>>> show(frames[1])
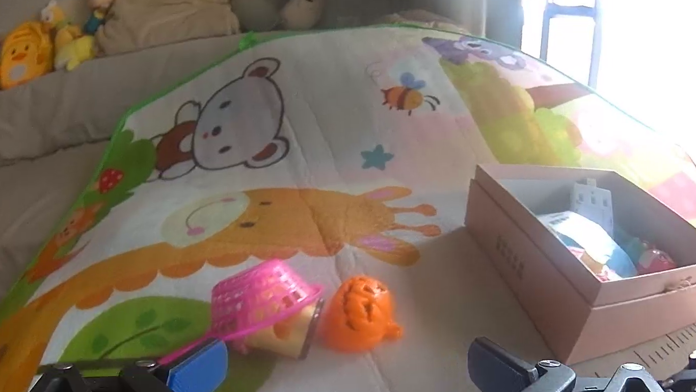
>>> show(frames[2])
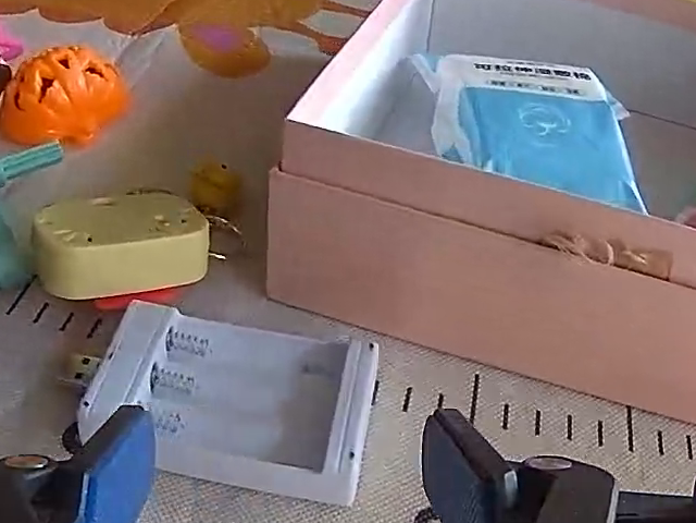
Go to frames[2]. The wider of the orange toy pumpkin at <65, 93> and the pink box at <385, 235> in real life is the pink box.
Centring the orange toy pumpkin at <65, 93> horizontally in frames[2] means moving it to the right.
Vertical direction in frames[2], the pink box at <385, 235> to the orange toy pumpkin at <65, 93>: up.
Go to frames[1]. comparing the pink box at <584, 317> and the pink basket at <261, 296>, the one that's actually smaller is the pink basket.
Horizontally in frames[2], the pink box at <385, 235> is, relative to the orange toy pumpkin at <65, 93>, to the right.
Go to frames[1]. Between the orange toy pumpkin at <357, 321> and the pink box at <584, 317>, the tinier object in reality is the orange toy pumpkin.
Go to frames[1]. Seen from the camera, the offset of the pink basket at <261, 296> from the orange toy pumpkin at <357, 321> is 0.054 m left, 0.019 m up and 0.026 m back.
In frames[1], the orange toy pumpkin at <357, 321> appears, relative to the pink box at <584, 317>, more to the left.
